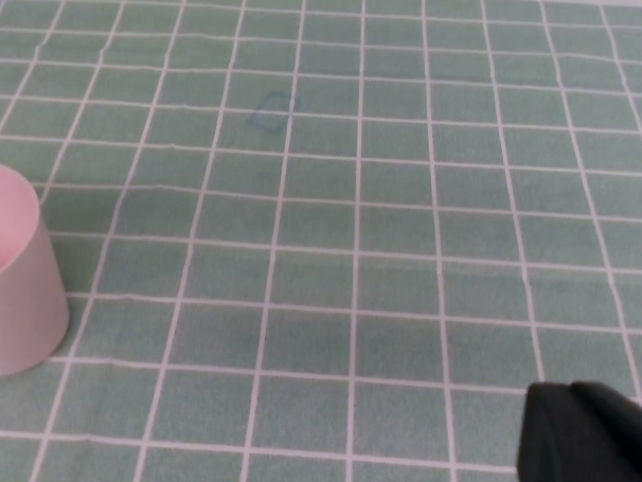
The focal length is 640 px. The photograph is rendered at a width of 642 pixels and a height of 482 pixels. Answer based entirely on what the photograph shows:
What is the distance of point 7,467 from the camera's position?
291 millimetres

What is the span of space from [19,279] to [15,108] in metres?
0.219

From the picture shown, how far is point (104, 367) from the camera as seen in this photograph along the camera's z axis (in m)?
0.324

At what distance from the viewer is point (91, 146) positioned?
0.421 metres

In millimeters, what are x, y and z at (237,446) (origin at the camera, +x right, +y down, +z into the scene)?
(-40, 98, 304)

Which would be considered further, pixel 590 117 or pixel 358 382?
pixel 590 117

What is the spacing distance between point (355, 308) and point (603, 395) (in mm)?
250

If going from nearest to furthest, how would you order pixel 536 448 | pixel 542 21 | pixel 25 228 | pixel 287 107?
pixel 536 448, pixel 25 228, pixel 287 107, pixel 542 21

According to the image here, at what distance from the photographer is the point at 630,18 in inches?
21.07

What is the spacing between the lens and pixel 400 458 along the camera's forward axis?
0.999 feet

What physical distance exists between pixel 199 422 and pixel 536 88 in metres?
0.340

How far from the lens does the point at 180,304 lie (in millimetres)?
350

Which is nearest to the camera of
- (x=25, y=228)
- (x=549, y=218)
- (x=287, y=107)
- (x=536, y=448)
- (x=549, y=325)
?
(x=536, y=448)

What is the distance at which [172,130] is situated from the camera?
43.3 cm

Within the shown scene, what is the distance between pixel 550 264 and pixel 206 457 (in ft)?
0.732

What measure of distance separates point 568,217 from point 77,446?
307 mm

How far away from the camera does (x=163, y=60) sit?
0.478m

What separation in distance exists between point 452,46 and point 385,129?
0.113 m

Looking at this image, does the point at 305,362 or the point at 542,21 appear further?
the point at 542,21

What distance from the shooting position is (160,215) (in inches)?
15.25

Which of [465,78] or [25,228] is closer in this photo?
[25,228]

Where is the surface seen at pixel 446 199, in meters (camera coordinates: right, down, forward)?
(0.079, -0.026, 0.408)

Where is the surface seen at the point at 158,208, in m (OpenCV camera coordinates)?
(-0.099, -0.020, 0.391)
